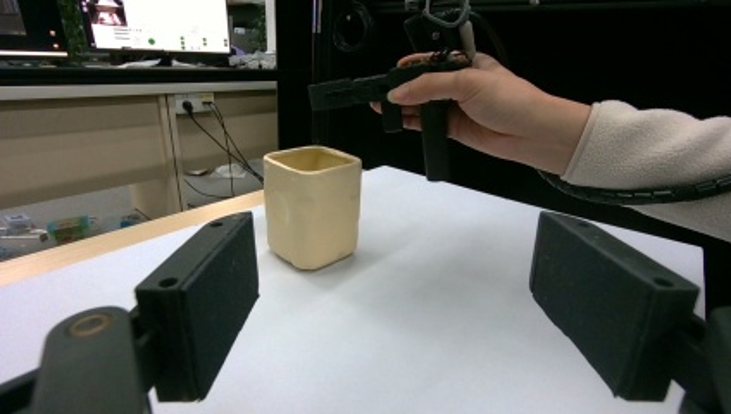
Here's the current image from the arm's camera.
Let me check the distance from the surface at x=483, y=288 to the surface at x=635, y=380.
About 31.6 cm.

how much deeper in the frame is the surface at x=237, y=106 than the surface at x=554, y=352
About 138.6 cm.

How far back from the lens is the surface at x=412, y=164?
About 134.8 cm.

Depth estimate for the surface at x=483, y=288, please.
About 37.6 cm.

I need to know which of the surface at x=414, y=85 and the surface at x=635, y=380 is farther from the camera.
The surface at x=414, y=85.

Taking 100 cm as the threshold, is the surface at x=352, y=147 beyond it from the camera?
Yes.

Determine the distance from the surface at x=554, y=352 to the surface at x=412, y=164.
About 108.3 cm.

